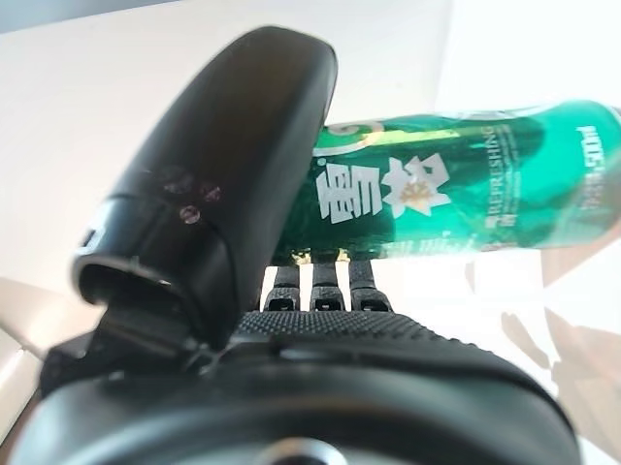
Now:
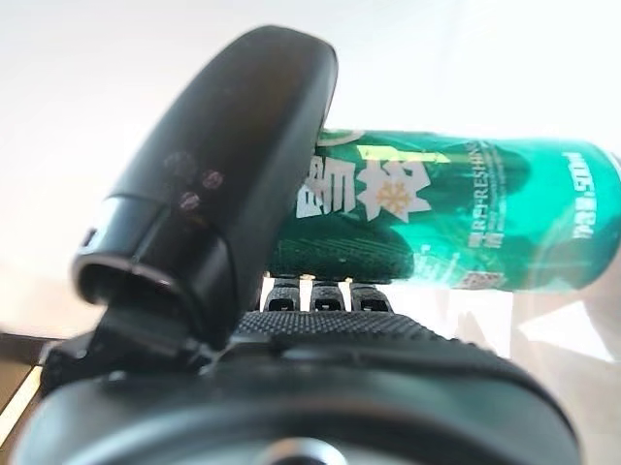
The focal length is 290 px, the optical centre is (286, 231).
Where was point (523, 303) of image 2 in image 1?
[550, 270]
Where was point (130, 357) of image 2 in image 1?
on the gripper
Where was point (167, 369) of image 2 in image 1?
on the gripper
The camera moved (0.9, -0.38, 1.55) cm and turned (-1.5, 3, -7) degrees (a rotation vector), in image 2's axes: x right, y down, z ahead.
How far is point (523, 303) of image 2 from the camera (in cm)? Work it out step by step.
Same point in image 1: (550, 270)
Lens distortion: small
Without the rotation = (550, 270) rotated by (1.5, -3, 7) degrees = (517, 290)
Shift in y = 290 - 303 = -13 px
Pixels from centre = 290 - 231 = 59 px
Depth = (focal length × move down - pixels from centre × move ahead) / shift = (290 × (-0.38) - 59 × 1.55) / (-13) = (-110.2 - 91.45) / (-13) = -201.65 / (-13) = 15.5 cm
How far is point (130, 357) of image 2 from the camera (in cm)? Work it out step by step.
Same point in image 1: it moves with the camera, so can't triangulate
Estimated depth ≈ 4.8 cm
